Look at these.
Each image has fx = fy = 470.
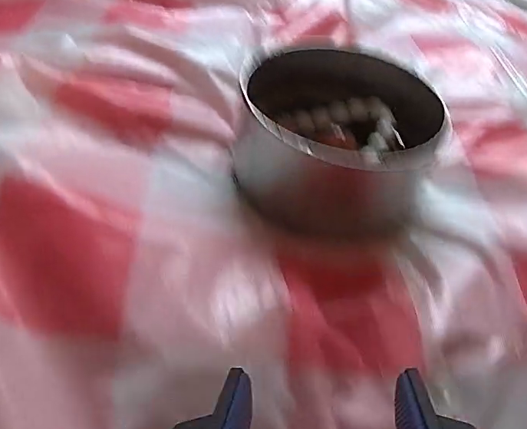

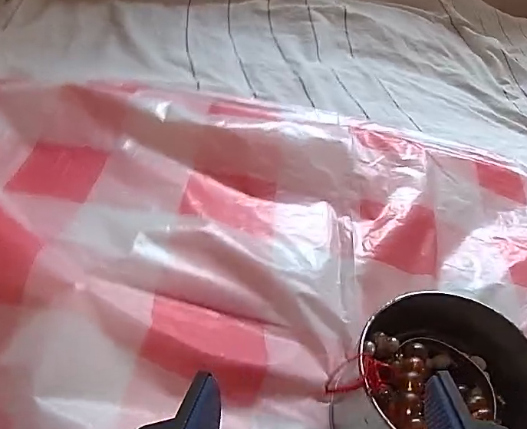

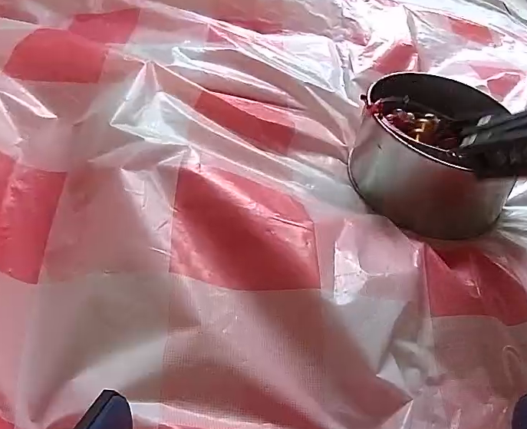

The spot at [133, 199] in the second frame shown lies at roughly 10.6 inches from the camera.
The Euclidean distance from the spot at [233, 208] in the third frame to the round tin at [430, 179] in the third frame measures 4.0 inches.
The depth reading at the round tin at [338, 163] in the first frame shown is 7.1 inches.
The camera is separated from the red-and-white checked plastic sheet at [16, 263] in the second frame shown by 7.3 inches.
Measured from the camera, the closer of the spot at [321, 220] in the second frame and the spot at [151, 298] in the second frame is the spot at [151, 298] in the second frame.
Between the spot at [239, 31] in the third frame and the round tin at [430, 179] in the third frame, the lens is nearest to the round tin at [430, 179] in the third frame.
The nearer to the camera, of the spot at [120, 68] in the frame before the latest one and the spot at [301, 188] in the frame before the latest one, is the spot at [301, 188] in the frame before the latest one.
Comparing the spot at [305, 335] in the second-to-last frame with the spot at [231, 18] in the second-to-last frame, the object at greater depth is the spot at [231, 18] in the second-to-last frame.
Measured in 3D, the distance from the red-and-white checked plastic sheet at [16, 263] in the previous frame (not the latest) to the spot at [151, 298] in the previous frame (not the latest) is 2.5 inches.
